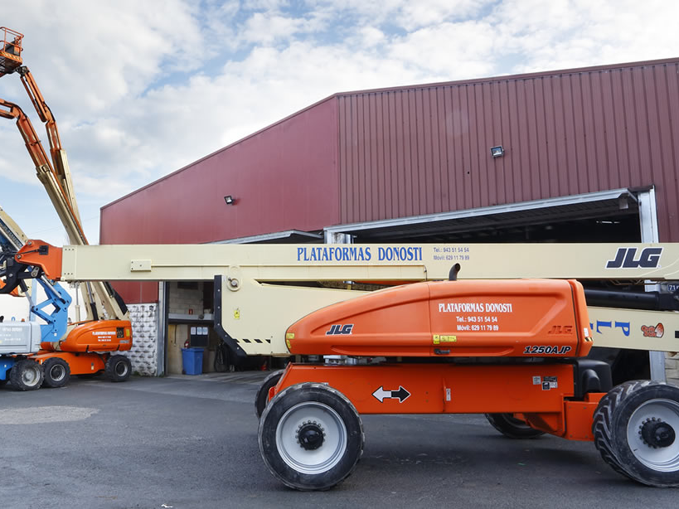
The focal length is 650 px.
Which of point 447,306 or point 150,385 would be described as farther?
point 150,385

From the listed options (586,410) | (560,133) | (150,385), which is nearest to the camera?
(586,410)

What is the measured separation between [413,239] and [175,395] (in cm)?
672

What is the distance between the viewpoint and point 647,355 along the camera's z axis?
11.0 meters

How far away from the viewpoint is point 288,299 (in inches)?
268

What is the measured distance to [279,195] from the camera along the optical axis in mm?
16310

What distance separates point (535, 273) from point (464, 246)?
0.80 meters

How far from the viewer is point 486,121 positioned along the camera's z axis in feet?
43.0

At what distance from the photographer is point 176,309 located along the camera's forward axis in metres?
20.4

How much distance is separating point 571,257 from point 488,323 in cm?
157

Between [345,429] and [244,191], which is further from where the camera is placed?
[244,191]

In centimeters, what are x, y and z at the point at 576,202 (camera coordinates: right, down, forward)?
(426, -94, 1195)

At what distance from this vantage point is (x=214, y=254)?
7.13 metres

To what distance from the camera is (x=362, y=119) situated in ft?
48.5

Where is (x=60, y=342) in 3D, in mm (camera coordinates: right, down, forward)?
(-7243, 2295, 16349)

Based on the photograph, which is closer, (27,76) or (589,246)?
(589,246)

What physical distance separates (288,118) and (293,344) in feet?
35.6

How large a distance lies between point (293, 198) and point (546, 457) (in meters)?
9.77

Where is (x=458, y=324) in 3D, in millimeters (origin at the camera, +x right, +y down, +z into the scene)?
(1130, 668, 6242)

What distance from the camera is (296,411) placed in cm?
615

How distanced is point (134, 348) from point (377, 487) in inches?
622

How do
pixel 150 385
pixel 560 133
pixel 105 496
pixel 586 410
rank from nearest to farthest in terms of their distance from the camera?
pixel 105 496
pixel 586 410
pixel 560 133
pixel 150 385

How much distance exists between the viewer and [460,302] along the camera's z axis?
6.29 m
